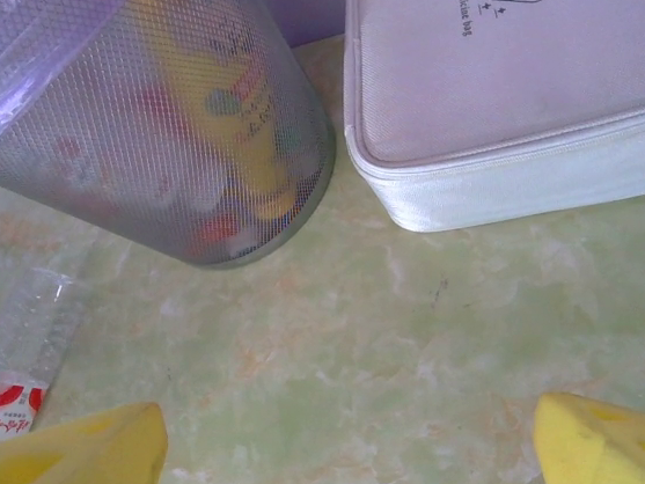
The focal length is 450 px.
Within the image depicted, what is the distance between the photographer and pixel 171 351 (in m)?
0.419

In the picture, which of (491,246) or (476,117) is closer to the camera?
(476,117)

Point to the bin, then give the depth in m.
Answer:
(140, 115), 0.247 m

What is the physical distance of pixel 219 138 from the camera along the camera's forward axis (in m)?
0.290

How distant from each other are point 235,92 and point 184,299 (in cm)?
22.9

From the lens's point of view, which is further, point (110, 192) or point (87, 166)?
point (110, 192)

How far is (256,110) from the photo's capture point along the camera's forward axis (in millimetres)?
302

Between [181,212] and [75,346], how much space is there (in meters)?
0.252

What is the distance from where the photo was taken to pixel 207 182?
312 millimetres

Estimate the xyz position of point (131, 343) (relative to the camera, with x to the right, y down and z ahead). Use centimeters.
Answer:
(-18.6, 9.9, 44.5)

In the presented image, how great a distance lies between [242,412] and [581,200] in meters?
0.297

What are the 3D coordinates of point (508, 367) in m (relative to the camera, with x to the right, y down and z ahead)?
(0.122, 0.082, 0.290)

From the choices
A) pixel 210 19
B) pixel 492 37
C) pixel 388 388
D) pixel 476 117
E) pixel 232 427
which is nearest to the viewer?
pixel 210 19

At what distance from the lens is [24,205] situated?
0.637m

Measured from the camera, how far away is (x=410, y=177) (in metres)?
0.279

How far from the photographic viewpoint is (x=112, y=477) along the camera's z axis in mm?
77

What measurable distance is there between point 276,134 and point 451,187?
0.131 meters

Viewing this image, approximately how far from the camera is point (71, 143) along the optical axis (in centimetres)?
24.9
